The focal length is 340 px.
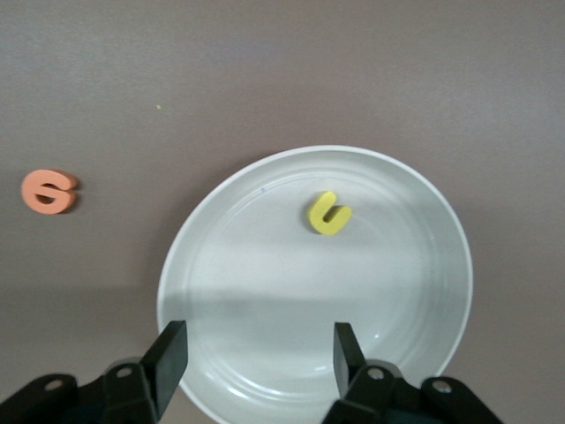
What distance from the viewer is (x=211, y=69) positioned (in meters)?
0.198

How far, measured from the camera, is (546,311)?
26.4cm

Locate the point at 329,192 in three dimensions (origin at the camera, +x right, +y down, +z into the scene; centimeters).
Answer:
(2.8, -1.3, 21.4)

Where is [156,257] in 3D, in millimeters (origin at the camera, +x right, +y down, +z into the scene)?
(-81, 28, 214)

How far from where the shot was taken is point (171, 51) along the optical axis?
0.193 metres

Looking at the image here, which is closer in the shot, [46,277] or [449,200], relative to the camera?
[46,277]

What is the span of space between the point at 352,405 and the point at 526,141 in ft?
0.757

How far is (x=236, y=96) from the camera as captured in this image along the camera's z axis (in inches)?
7.99

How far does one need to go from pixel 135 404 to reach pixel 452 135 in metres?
0.228

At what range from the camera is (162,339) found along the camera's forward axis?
135mm

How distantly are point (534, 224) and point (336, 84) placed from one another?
179mm

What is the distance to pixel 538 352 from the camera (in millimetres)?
270

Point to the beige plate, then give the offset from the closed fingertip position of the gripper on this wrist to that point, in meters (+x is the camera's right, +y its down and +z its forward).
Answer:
(221, 354), offset (-0.032, 0.034, 0.063)

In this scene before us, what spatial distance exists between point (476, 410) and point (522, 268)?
0.668 ft

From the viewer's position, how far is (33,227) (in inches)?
7.91

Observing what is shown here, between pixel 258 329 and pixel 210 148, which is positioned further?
pixel 258 329

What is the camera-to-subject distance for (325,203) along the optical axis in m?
0.214
